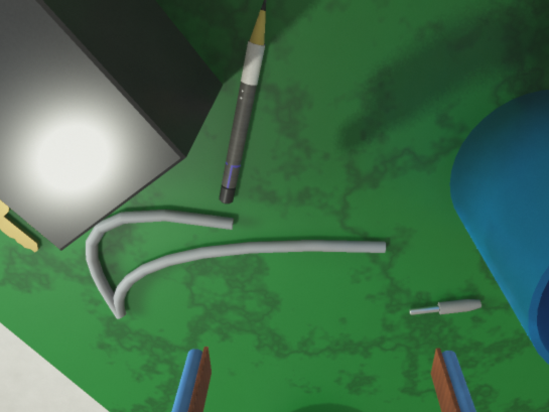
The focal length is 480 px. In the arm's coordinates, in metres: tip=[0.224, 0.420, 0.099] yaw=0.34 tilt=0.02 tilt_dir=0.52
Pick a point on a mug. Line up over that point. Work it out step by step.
Mug: pixel (541, 212)
Spot straight below the gripper: (313, 209)
Error right in the picture: about 0.076 m
Error up in the picture: about 0.044 m
Picture right, in the arm's axes = (cos(yaw), sin(yaw)) = (cos(0.34), sin(0.34)) = (0.943, 0.333)
Picture up, in the arm's axes = (-sin(yaw), cos(yaw)) = (-0.333, 0.943)
Move = error right * picture right + error up * picture up = 0.076 * (0.943, 0.333) + 0.044 * (-0.333, 0.943) = (0.057, 0.067) m
New position = tip + move = (0.224, 0.420) + (0.057, 0.067) = (0.281, 0.487) m
Length of the move = sqrt(0.057^2 + 0.067^2) = 0.088 m
Lined up already (within 0.02 m)? 0.088 >= 0.02, so no
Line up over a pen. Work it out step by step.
Pen: pixel (244, 108)
Spot straight below the gripper: (313, 209)
Error right in the picture: about -0.033 m
Error up in the picture: about 0.057 m
Picture right, in the arm's axes = (cos(yaw), sin(yaw)) = (cos(0.34), sin(0.34)) = (0.943, 0.333)
Picture up, in the arm's axes = (-sin(yaw), cos(yaw)) = (-0.333, 0.943)
Move = error right * picture right + error up * picture up = -0.033 * (0.943, 0.333) + 0.057 * (-0.333, 0.943) = (-0.050, 0.043) m
New position = tip + move = (0.224, 0.420) + (-0.050, 0.043) = (0.174, 0.463) m
Length of the move = sqrt((-0.050)^2 + 0.043^2) = 0.066 m
Lined up already (within 0.02 m)? 0.066 >= 0.02, so no
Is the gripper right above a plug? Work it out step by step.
Plug: pixel (448, 307)
Spot straight below the gripper: (313, 209)
Error right in the picture: about 0.082 m
Error up in the picture: about -0.063 m
Picture right, in the arm's axes = (cos(yaw), sin(yaw)) = (cos(0.34), sin(0.34)) = (0.943, 0.333)
Picture up, in the arm's axes = (-sin(yaw), cos(yaw)) = (-0.333, 0.943)
Move = error right * picture right + error up * picture up = 0.082 * (0.943, 0.333) + (-0.063) * (-0.333, 0.943) = (0.098, -0.032) m
New position = tip + move = (0.224, 0.420) + (0.098, -0.032) = (0.322, 0.388) m
Length of the move = sqrt(0.098^2 + (-0.032)^2) = 0.103 m
Lined up (within 0.02 m)? 0.103 >= 0.02, so no
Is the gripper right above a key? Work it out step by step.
Key: pixel (5, 223)
Spot straight below the gripper: (313, 209)
Error right in the picture: about -0.164 m
Error up in the picture: about -0.006 m
Picture right, in the arm's axes = (cos(yaw), sin(yaw)) = (cos(0.34), sin(0.34)) = (0.943, 0.333)
Picture up, in the arm's axes = (-sin(yaw), cos(yaw)) = (-0.333, 0.943)
Move = error right * picture right + error up * picture up = -0.164 * (0.943, 0.333) + (-0.006) * (-0.333, 0.943) = (-0.153, -0.060) m
New position = tip + move = (0.224, 0.420) + (-0.153, -0.060) = (0.071, 0.360) m
Length of the move = sqrt((-0.153)^2 + (-0.060)^2) = 0.164 m
Lined up (within 0.02 m)? 0.164 >= 0.02, so no
